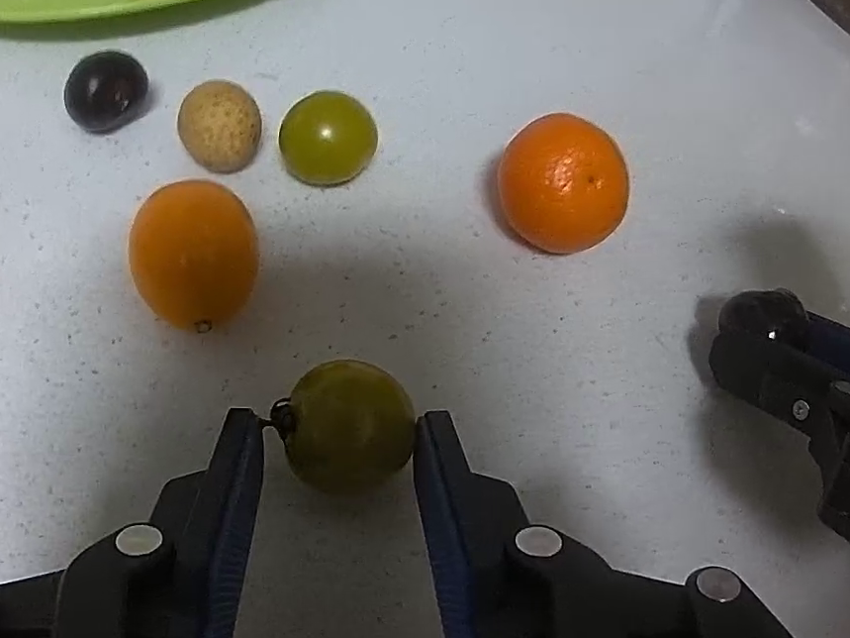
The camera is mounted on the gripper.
(1) After mirroring the image horizontally, which of the two has the smaller x coordinate, the green fruit @ (346, 425) or the orange @ (561, 170)?
A) the orange
B) the green fruit
Solution: A
(2) With y measured downward from the top of the image, whose center has the higher y number, the orange @ (561, 170) or the green fruit @ (346, 425)?
A) the green fruit
B) the orange
Solution: A
(3) Suppose a half-photo thumbnail must include the orange @ (561, 170). Which half, left or right, should it show?
A) left
B) right
Solution: B
(4) If the screen darkens row by row starting at the top, which of the green fruit @ (346, 425) or the orange @ (561, 170) goes dark first?
A) the green fruit
B) the orange
Solution: B
